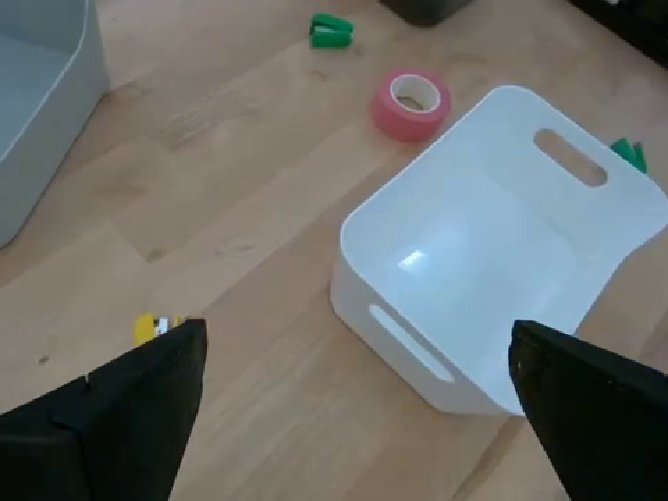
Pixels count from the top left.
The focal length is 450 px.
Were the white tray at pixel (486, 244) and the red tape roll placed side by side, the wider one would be the white tray.
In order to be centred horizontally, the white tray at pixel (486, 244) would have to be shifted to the left.
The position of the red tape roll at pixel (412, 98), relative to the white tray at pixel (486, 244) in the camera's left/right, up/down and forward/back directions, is 48mm to the left, 125mm up and 39mm forward.
